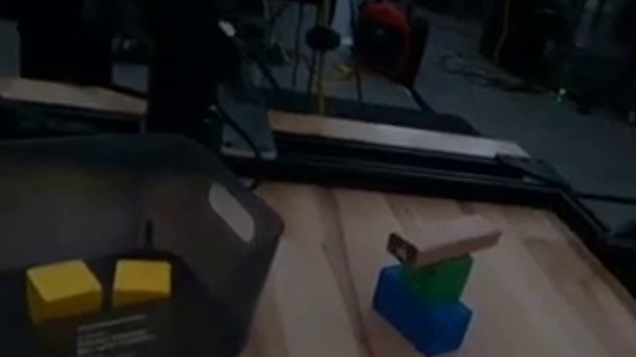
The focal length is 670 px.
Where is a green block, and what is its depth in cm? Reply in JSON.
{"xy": [435, 280], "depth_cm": 40.1}
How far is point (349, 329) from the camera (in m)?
0.42
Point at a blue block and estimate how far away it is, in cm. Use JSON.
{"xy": [429, 325], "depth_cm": 40.7}
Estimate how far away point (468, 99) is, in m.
3.93
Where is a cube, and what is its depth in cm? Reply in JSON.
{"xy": [66, 296], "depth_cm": 33.8}
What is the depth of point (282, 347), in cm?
39.3
